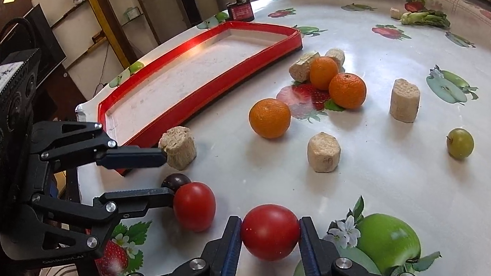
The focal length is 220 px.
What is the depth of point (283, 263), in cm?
12.7
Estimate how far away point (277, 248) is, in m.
0.103
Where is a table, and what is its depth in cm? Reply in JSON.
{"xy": [422, 191], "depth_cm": 13.2}
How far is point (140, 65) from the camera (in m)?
0.393
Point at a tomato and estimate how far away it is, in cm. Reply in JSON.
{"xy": [270, 231], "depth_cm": 10.3}
